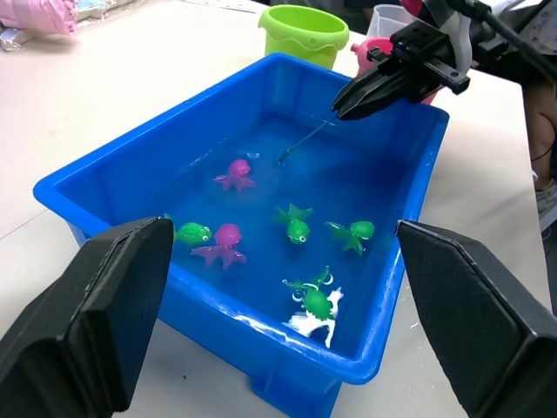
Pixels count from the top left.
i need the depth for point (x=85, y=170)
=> Approx. 207 millimeters
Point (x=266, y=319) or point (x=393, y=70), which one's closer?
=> Point (x=266, y=319)
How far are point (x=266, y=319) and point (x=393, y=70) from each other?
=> Approx. 243 millimeters
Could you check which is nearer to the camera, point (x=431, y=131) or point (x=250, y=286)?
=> Point (x=250, y=286)
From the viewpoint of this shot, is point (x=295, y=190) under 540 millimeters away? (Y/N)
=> Y
